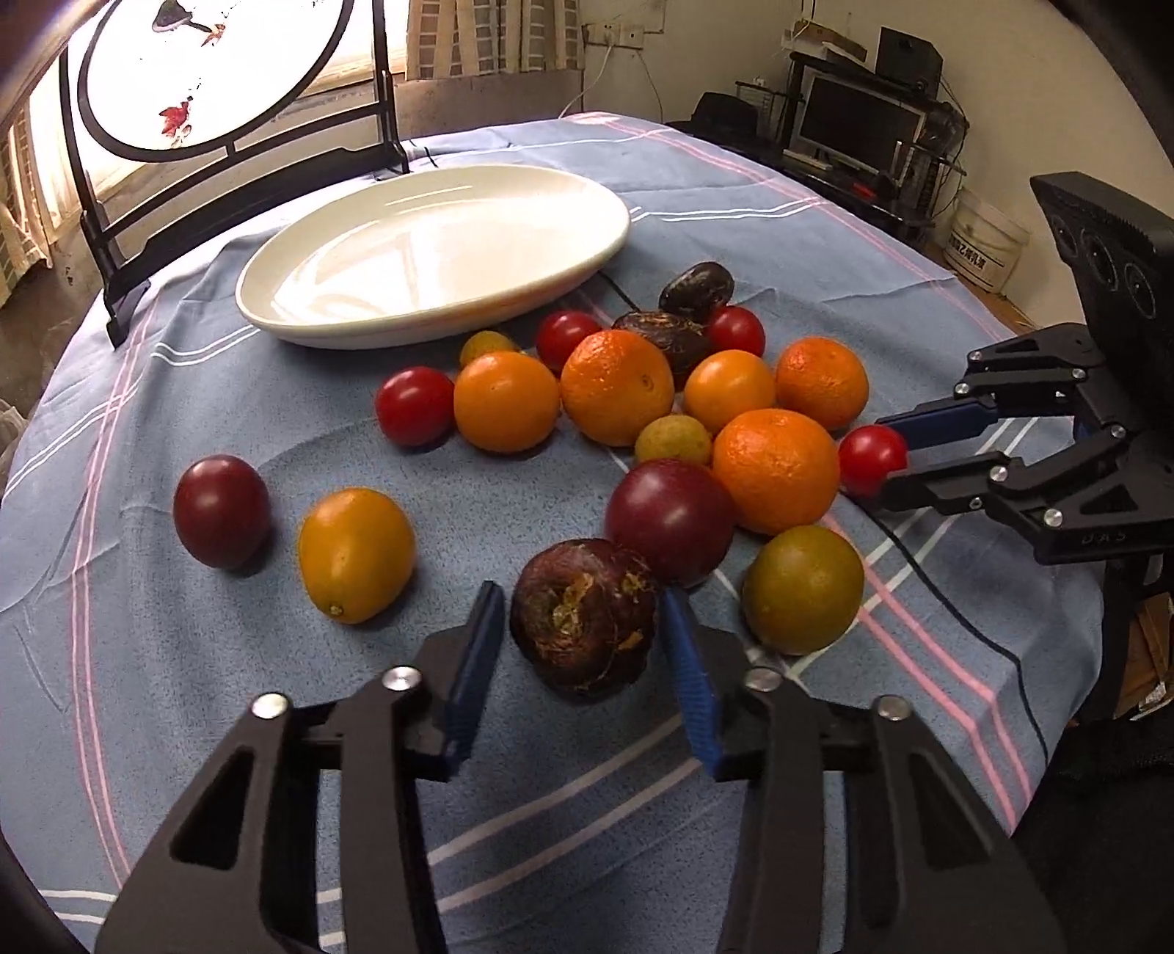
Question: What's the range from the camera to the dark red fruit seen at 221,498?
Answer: 5 inches

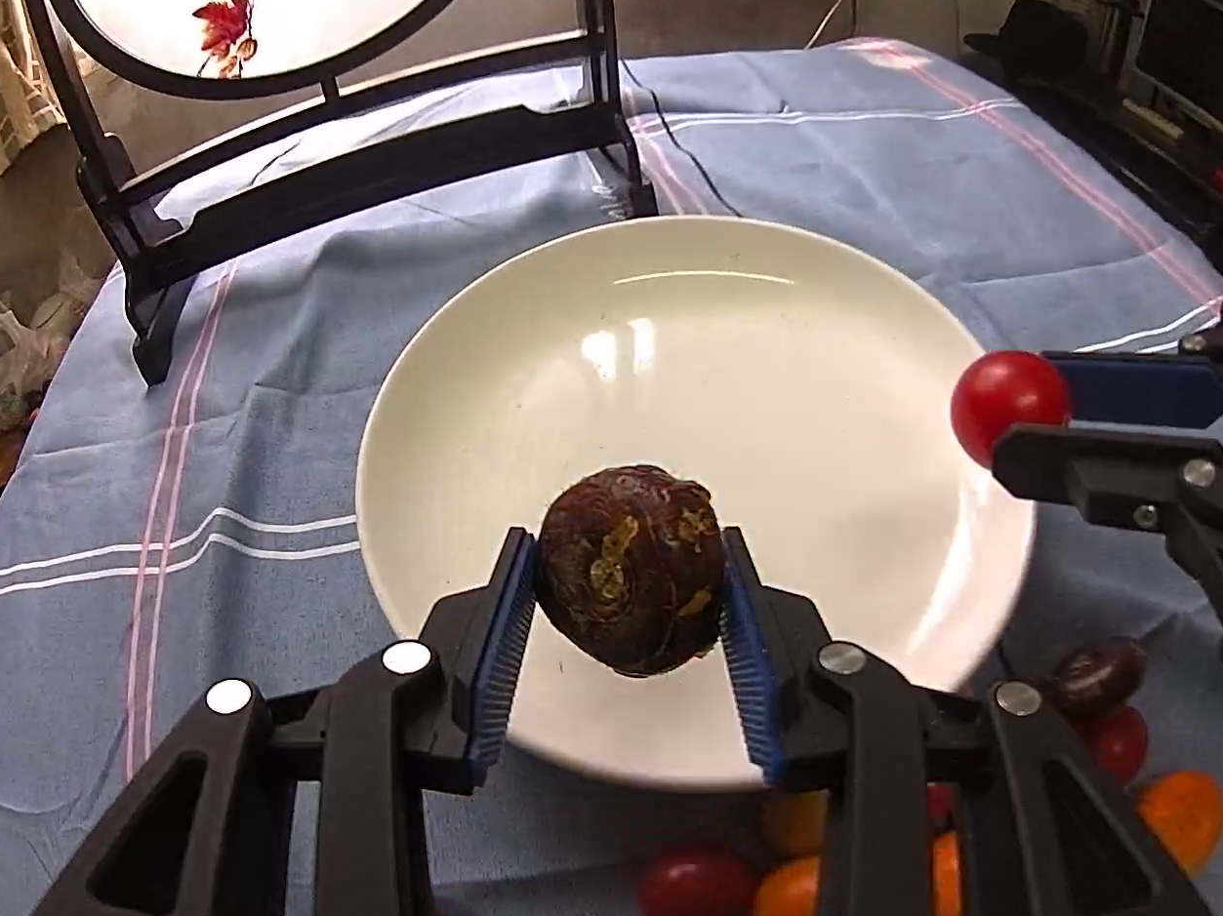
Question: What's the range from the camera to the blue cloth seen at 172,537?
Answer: 9 inches

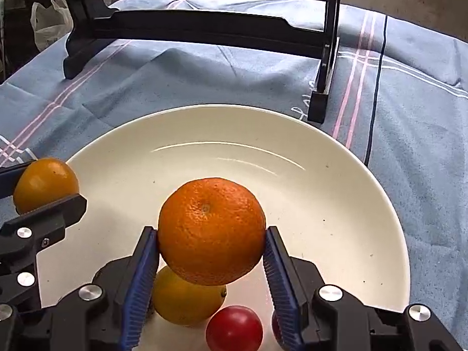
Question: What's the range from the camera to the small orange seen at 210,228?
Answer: 4 inches

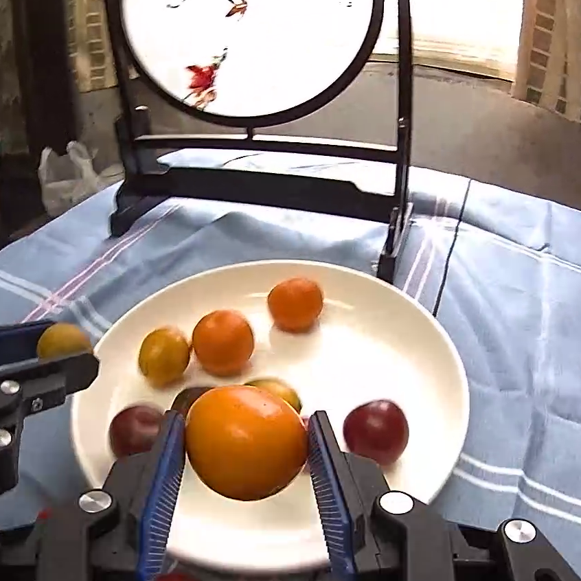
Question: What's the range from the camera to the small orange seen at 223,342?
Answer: 11 inches

